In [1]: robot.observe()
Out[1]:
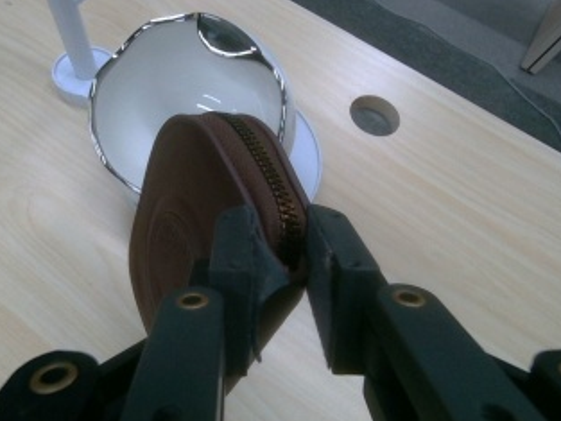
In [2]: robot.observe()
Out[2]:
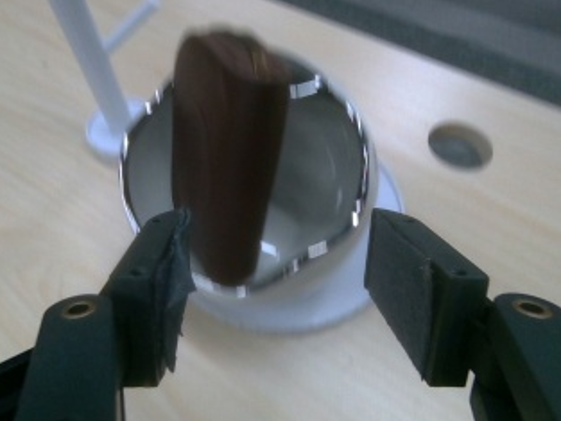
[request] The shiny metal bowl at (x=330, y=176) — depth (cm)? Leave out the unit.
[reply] 19.9
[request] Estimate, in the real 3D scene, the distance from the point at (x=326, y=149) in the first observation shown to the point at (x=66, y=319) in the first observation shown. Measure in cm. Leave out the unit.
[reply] 25.1
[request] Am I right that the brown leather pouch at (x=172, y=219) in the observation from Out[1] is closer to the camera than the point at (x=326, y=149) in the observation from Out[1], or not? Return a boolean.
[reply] true
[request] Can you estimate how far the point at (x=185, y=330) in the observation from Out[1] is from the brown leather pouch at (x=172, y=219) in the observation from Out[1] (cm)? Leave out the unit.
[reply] 8.4
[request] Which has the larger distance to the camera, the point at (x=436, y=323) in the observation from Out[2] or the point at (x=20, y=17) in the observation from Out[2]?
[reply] point at (x=20, y=17) in the observation from Out[2]
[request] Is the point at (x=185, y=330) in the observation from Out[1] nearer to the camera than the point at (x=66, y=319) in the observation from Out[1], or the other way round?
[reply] point at (x=185, y=330) in the observation from Out[1]
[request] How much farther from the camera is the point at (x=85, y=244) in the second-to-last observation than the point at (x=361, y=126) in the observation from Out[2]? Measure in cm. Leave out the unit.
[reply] 9.5
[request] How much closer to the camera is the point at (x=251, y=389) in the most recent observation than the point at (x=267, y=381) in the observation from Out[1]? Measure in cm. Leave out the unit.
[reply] 4.1
